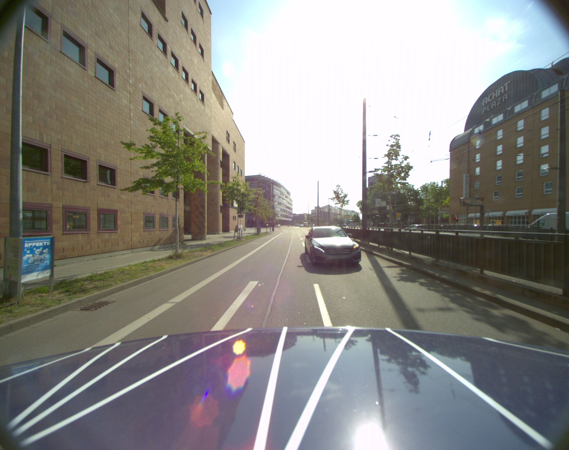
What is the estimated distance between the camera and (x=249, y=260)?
972 cm

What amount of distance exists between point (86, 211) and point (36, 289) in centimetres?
396

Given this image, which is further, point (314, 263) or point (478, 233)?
point (478, 233)

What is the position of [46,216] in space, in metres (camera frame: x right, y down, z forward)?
(-7.95, -0.35, 6.63)

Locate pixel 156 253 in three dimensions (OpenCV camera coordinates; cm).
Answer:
(-712, 143, 1104)

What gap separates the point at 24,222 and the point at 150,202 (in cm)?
507

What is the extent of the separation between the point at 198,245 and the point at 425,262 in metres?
14.0

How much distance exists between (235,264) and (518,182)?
48.5 m

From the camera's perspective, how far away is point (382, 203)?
42.4 m

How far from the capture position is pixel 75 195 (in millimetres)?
7498

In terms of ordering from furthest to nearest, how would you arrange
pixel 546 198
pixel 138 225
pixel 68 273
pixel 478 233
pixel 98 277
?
1. pixel 546 198
2. pixel 478 233
3. pixel 138 225
4. pixel 68 273
5. pixel 98 277

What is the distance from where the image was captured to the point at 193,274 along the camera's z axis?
23.9 feet

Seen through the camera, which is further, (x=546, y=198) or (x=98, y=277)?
(x=546, y=198)

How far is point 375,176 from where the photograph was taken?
420 inches

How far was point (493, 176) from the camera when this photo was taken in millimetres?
37443

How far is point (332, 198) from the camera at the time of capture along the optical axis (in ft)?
75.3

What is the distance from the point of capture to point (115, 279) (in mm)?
6080

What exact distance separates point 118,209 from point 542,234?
2571 centimetres

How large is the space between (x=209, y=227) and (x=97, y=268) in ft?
66.5

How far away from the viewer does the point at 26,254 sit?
158 inches

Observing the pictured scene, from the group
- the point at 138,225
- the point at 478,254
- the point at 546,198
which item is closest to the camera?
the point at 478,254

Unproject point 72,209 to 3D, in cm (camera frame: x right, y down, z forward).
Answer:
(-789, -65, 741)
